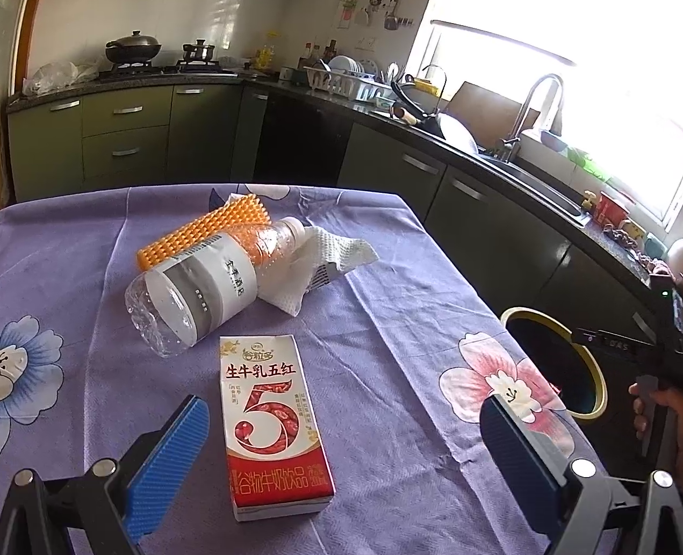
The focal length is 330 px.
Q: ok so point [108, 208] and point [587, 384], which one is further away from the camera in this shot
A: Point [587, 384]
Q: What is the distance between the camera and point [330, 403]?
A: 0.230 meters
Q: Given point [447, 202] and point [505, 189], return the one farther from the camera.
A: Point [447, 202]
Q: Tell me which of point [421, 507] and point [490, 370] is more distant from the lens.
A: Point [490, 370]
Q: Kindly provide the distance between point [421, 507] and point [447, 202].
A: 0.879 meters
